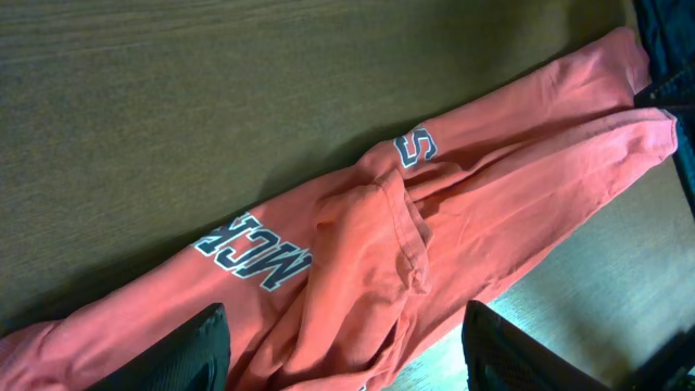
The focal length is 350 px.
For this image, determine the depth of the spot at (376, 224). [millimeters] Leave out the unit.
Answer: 262
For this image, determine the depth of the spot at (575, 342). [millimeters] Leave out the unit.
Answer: 381
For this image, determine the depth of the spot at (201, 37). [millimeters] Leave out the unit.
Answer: 259
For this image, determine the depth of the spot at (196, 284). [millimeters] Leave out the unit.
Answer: 235
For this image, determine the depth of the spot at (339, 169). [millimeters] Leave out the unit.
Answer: 285
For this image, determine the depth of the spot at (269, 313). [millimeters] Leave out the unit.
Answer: 255
